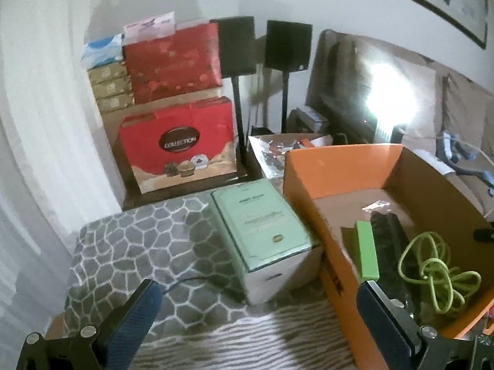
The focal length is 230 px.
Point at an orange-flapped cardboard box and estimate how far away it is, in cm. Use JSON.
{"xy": [332, 186], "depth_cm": 37.7}
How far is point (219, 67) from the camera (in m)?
0.607
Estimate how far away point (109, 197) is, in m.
0.518
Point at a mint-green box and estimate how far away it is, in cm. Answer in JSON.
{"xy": [276, 254], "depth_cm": 21.3}
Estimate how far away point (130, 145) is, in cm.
56.1
